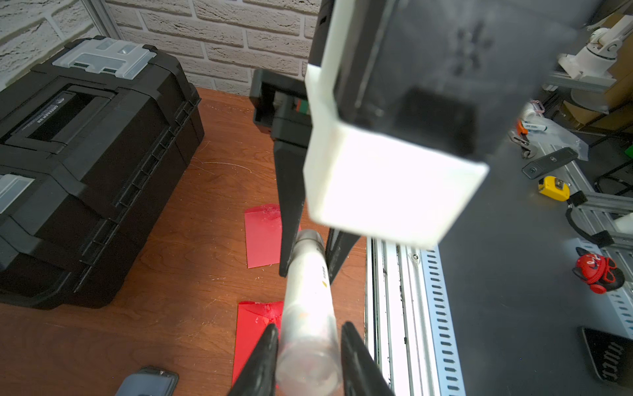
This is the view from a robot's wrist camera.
Q1. Need to know the nearer one: the surface at (x=148, y=229) or the surface at (x=202, y=28).
A1. the surface at (x=148, y=229)

Q2. camera to the surface at (x=556, y=373) distance pls
Answer in meters.
A2. 0.355 m

Q3. Tell which is farther away: the surface at (x=383, y=170) or the surface at (x=421, y=367).
A3. the surface at (x=421, y=367)

Q4. does the surface at (x=472, y=378) exceed 0.15 m in distance from the camera
A4. yes

Q5. What's the straight distance from the surface at (x=202, y=28) over to the surface at (x=383, y=170)? Answer in meters.
A5. 0.689 m

Q6. I need to know: is the surface at (x=512, y=365) over 0.2 m from the camera?
A6. yes

Q7. Measure how far the surface at (x=472, y=378) and the surface at (x=421, y=367) are from each other. Answer in meters.
A7. 0.079 m

